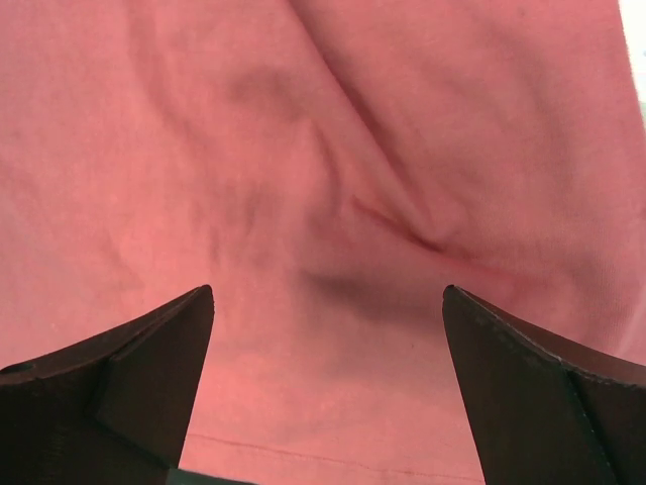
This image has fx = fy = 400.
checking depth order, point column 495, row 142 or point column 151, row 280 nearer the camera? point column 495, row 142
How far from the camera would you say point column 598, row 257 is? 6.4 inches
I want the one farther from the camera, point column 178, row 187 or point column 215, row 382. point column 215, row 382
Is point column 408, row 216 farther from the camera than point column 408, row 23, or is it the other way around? point column 408, row 216
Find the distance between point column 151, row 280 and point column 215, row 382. 3.0 inches
